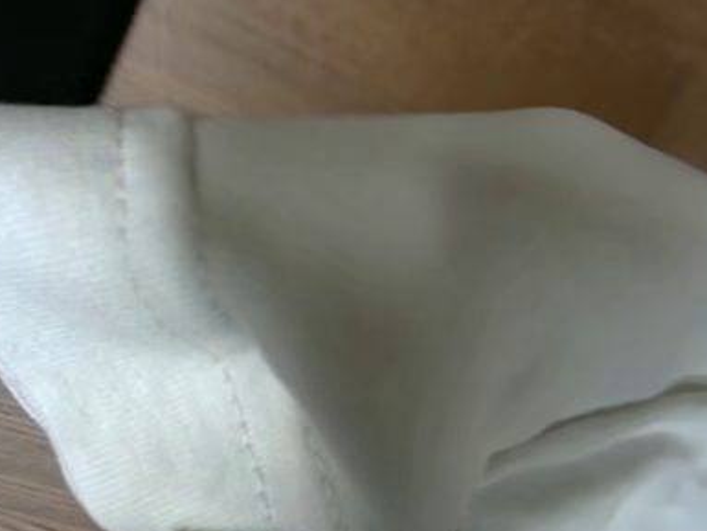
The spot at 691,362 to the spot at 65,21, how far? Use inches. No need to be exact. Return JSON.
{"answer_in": 8}
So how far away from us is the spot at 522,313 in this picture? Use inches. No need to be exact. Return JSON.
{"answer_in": 6}
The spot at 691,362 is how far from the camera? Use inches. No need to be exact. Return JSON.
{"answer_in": 7}
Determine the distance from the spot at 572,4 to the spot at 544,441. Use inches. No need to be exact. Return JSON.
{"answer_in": 5}
